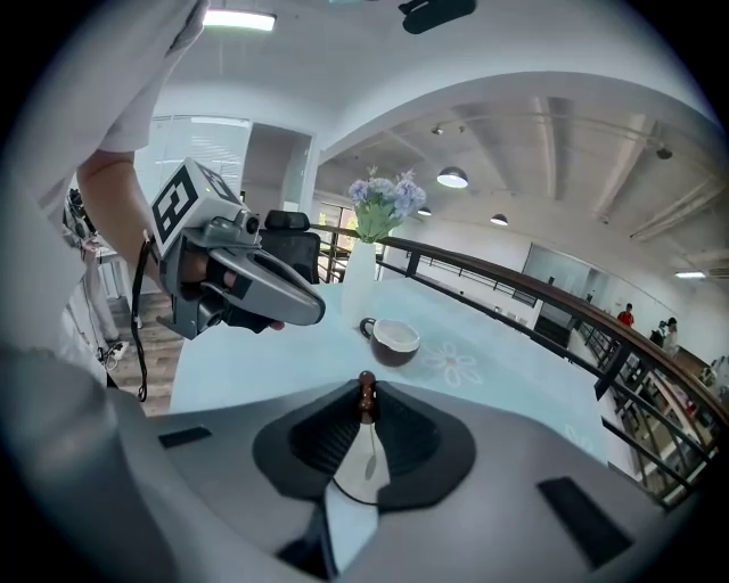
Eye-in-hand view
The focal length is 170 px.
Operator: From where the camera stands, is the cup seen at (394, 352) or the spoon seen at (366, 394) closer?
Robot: Closer: the spoon
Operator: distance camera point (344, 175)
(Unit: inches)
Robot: Looks like 172.1 in.
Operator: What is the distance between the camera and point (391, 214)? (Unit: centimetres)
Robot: 32.9 cm, roughly.
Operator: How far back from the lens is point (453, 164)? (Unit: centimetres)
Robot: 321.2 cm, roughly.
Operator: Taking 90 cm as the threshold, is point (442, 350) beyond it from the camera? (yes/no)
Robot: No
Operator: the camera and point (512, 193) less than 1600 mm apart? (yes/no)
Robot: No
